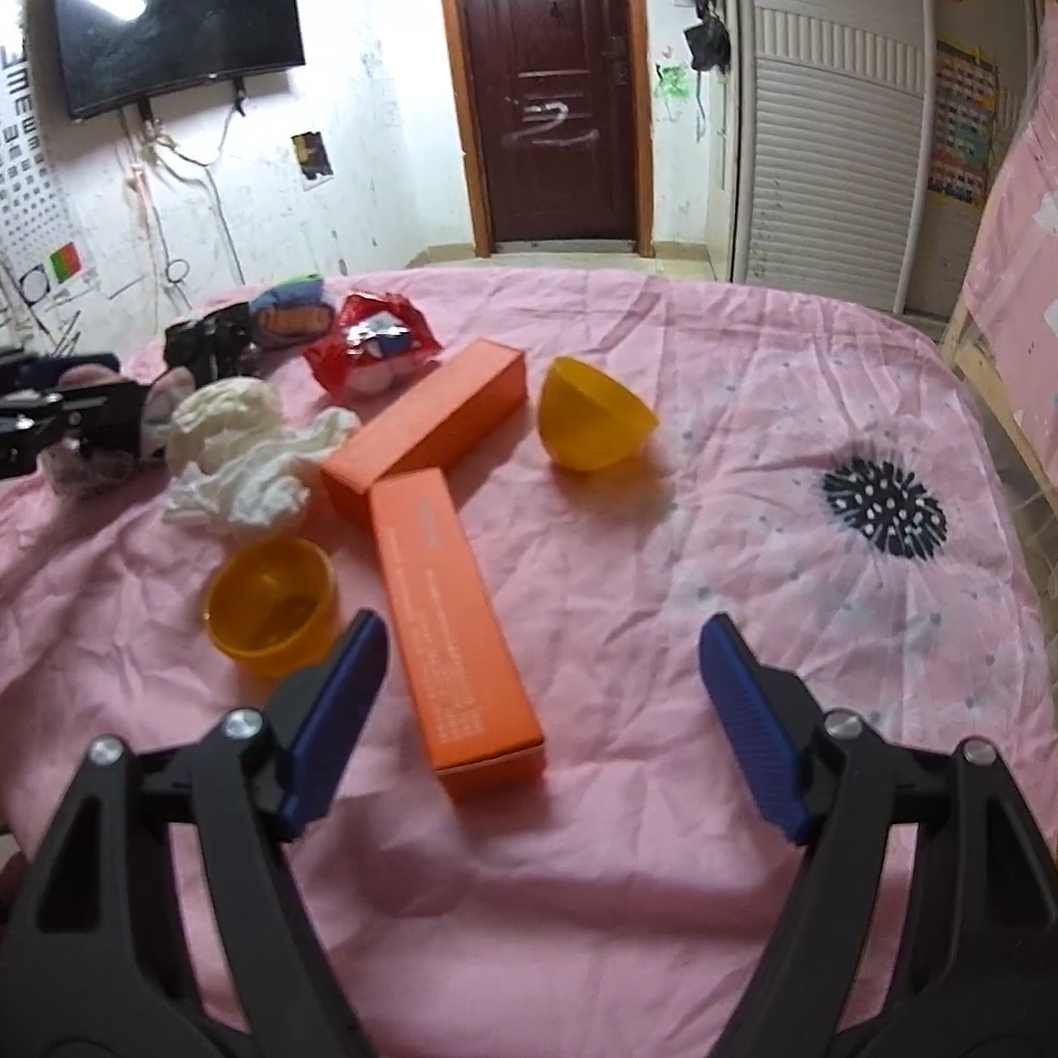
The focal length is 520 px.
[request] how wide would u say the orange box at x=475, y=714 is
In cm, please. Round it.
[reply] 2 cm
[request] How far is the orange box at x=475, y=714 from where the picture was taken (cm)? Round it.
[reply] 10 cm
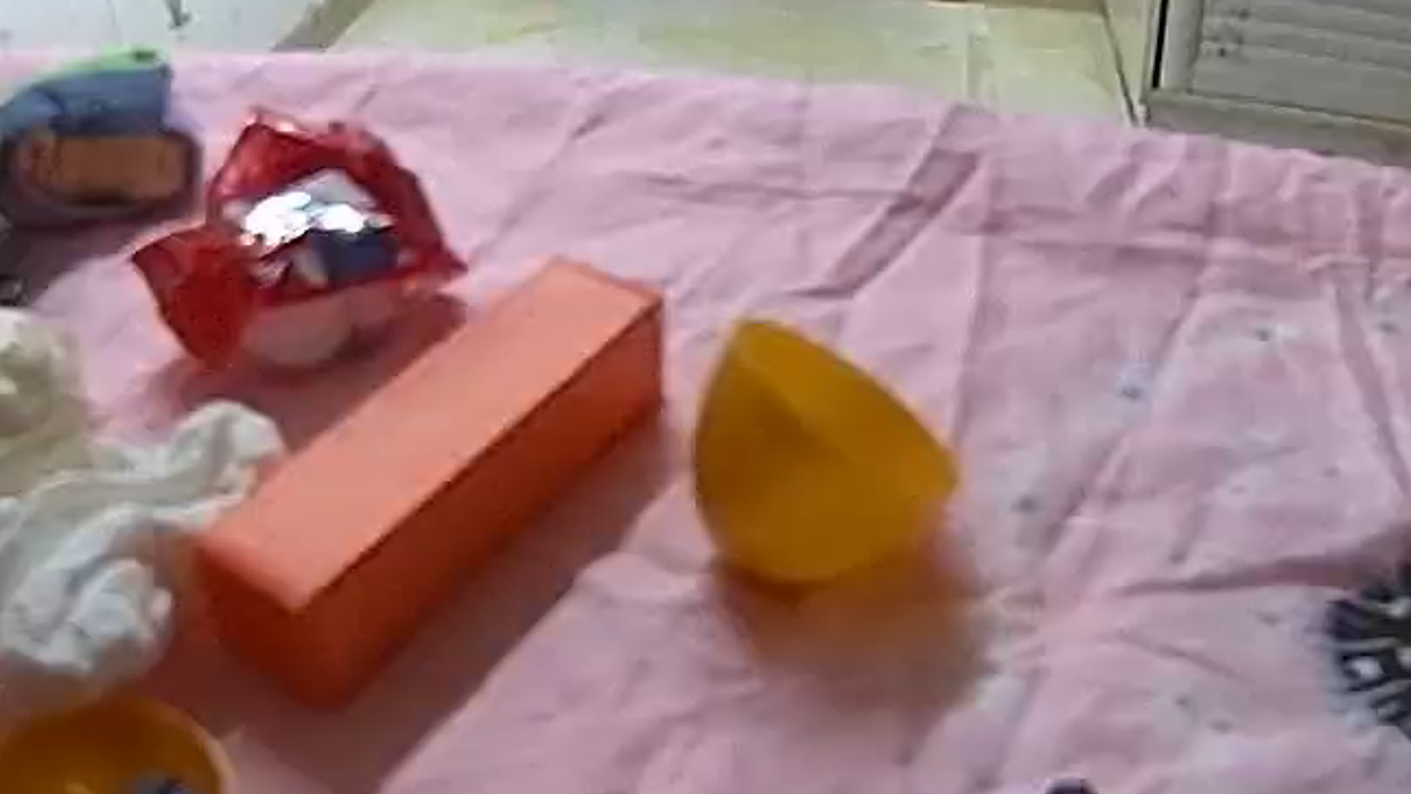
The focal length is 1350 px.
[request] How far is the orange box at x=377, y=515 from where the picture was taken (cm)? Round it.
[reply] 19 cm
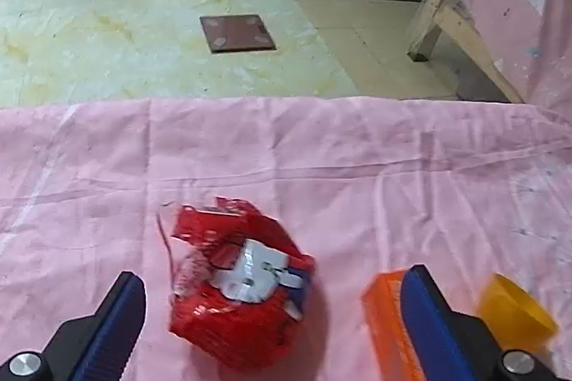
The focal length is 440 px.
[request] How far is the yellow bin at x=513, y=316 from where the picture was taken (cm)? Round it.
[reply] 15 cm
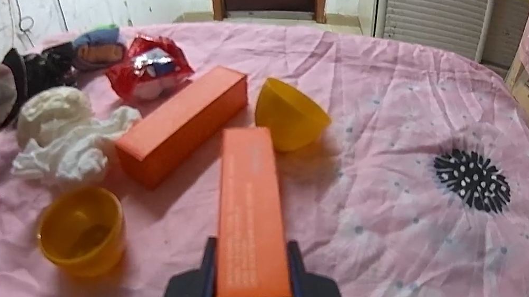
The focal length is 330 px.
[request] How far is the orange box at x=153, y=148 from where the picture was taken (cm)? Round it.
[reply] 15 cm
